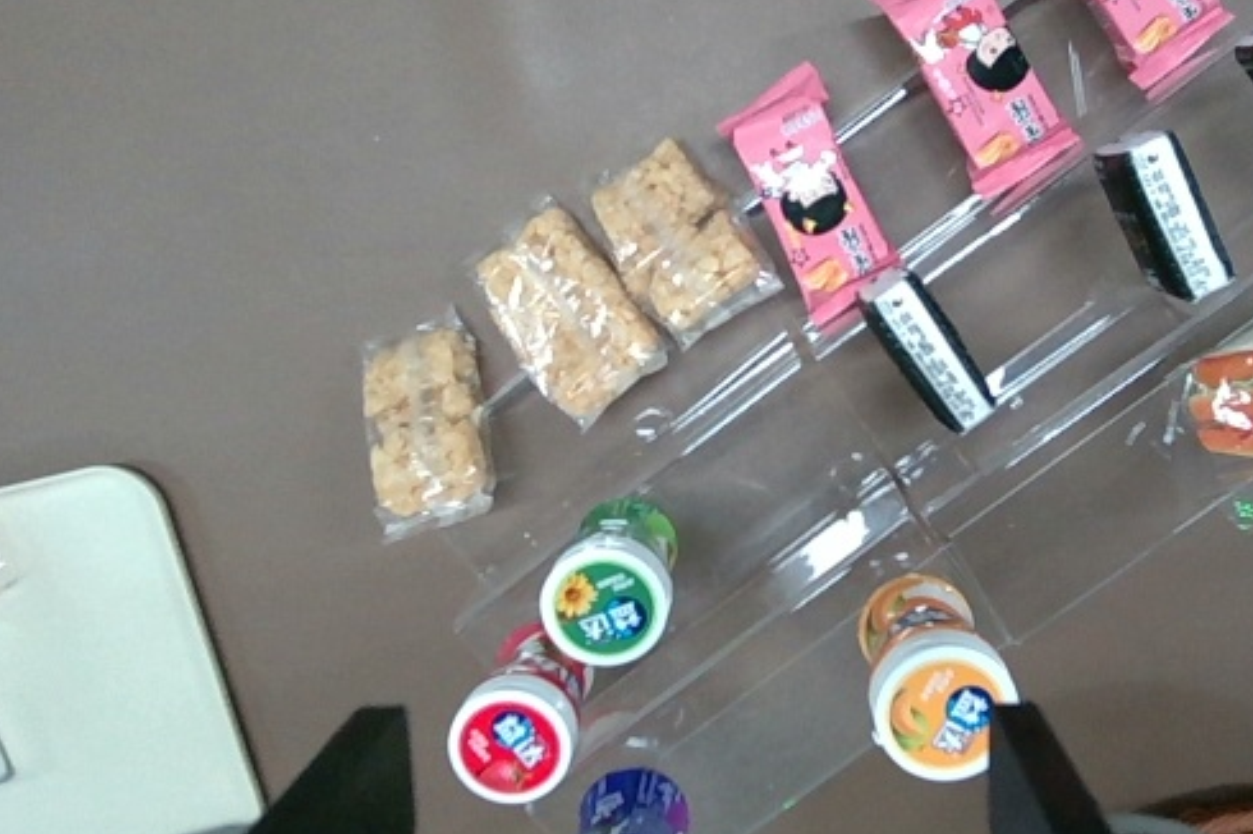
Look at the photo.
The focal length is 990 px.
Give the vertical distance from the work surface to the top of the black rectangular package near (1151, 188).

Approximately 143 mm.

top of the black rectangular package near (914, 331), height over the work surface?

Approximately 145 mm.

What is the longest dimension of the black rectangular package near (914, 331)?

Approximately 78 mm.

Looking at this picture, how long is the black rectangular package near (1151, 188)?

Approximately 77 mm.

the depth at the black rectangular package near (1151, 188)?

Approximately 427 mm.

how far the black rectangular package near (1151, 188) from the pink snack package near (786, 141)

Approximately 177 mm.

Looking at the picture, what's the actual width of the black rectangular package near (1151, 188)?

Approximately 36 mm.

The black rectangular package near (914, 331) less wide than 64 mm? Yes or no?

Yes.

